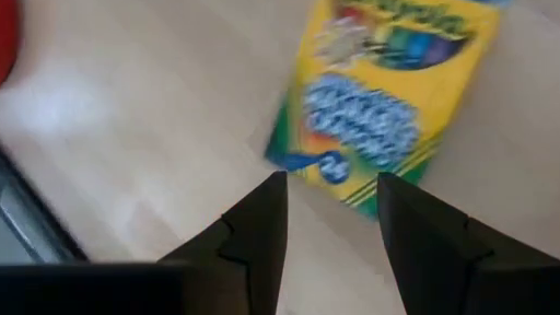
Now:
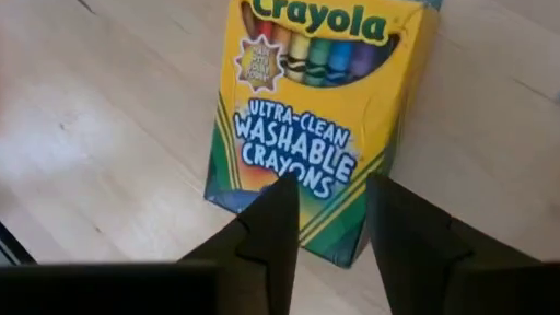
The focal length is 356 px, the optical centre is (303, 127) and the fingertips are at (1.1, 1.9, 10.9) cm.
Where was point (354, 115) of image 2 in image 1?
[423, 96]
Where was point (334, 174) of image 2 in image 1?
[397, 145]
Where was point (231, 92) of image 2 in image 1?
[307, 65]
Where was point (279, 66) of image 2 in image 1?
[360, 46]
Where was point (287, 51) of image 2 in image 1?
[370, 35]
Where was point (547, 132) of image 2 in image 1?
out of view
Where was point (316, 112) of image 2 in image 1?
[388, 90]
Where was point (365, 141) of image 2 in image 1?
[429, 120]
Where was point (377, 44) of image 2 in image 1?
[453, 38]
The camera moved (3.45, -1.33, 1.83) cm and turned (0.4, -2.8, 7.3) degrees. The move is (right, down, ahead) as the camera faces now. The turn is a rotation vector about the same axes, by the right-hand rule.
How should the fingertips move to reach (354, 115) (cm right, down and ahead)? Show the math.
Match in image 1: (423, 96)
Lens distortion: small
With the camera's turn undone = (423, 96) rotated by (-0.4, 2.8, -7.3) degrees = (438, 82)
Disparity in x = 438 - 354 = 84 px
Pixels from centre = 438 - 303 = 135 px
Depth = (focal length * move right - pixels from centre * move ahead) / disparity = (356 * 3.45 - 135 * 1.83) / 84 = (1228.2 - 247.05) / 84 = 981.15 / 84 = 11.7 cm
Right of the camera = (x - centre x) * depth / focal length = (354 - 303) * 11.7 / 356 = 1.7 cm
Down from the camera = (y - centre y) * depth / focal length = (115 - 127) * 11.7 / 356 = -0.4 cm
From the fingertips = (right, down, depth) - fingertips = (1.7, -0.4, 11.7) - (1.1, 1.9, 10.9) = (0.6, -2.3, 0.8) cm
Between the fingers? no
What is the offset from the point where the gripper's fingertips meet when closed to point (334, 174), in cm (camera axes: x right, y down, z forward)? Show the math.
Match in image 1: (397, 145)
Lens distortion: small
With the camera's turn undone = (397, 145) rotated by (-0.4, 2.8, -7.3) degrees = (418, 134)
Disparity in x = 418 - 334 = 84 px
Pixels from centre = 418 - 303 = 115 px
Depth = (focal length * move right - pixels from centre * move ahead) / disparity = (356 * 3.45 - 115 * 1.83) / 84 = (1228.2 - 210.45) / 84 = 1017.75 / 84 = 12.1 cm
Right of the camera = (x - centre x) * depth / focal length = (334 - 303) * 12.1 / 356 = 1.1 cm
Down from the camera = (y - centre y) * depth / focal length = (174 - 127) * 12.1 / 356 = 1.6 cm
From the fingertips = (right, down, depth) - fingertips = (1.1, 1.6, 12.1) - (1.1, 1.9, 10.9) = (0.0, -0.3, 1.2) cm
Between the fingers? maybe
